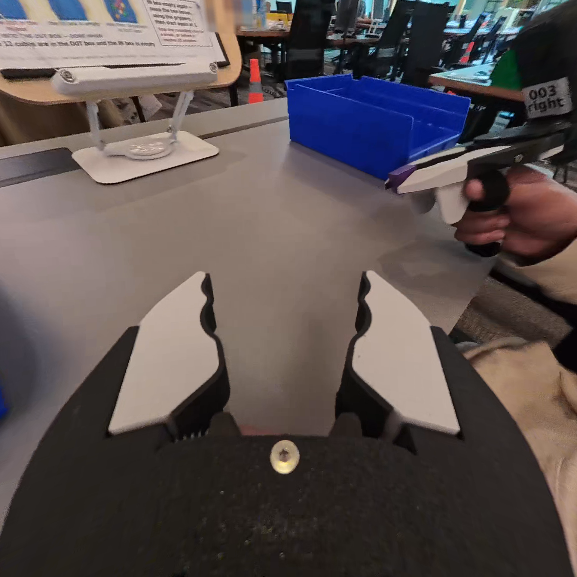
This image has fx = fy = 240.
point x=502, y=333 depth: 43.2 in
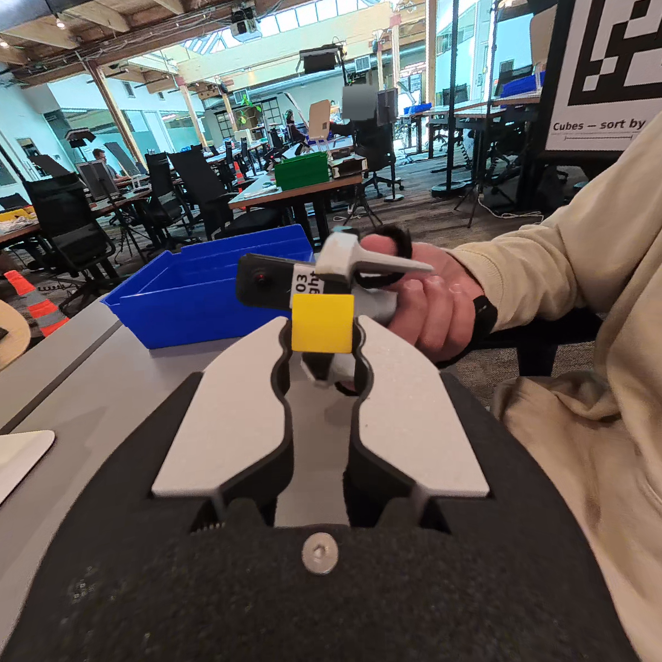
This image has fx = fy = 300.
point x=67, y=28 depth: 198.1 in
